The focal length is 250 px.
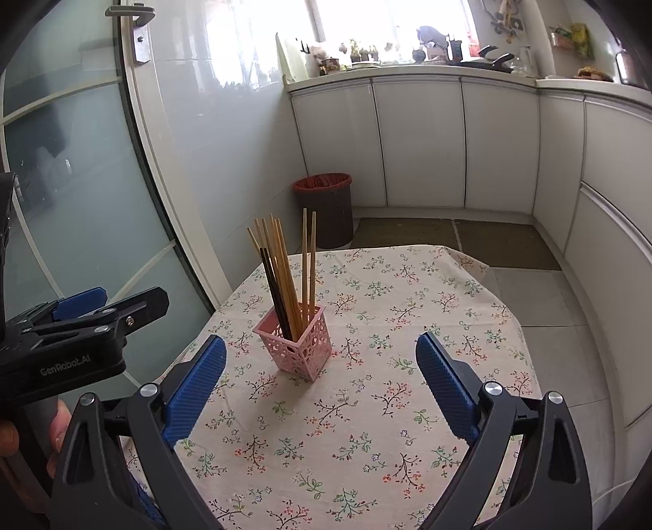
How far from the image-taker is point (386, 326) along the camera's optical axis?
0.417 m

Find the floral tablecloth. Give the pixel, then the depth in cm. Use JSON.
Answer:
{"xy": [366, 428], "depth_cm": 27.9}

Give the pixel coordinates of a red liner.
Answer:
(324, 182)

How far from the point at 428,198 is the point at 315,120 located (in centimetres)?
66.8

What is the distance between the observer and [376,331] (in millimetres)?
412

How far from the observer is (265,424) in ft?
1.005

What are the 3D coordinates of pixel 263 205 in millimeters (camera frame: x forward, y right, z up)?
(919, -222, 248)

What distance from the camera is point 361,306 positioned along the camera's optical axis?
46.7 cm

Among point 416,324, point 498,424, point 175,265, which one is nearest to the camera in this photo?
point 498,424

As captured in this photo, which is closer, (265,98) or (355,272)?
(355,272)

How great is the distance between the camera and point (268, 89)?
84.0cm

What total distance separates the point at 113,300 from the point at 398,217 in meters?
1.248

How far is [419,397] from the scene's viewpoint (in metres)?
0.298

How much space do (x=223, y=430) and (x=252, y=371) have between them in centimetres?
11.6

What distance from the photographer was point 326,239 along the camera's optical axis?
1137 mm

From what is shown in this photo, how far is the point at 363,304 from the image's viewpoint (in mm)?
470

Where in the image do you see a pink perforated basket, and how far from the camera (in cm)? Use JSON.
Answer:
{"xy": [299, 346], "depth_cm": 29.8}

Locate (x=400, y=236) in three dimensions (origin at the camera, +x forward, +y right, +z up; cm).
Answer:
(112.8, 37.1, 15.9)

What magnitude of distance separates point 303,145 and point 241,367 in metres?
1.100

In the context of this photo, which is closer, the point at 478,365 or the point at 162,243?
the point at 478,365
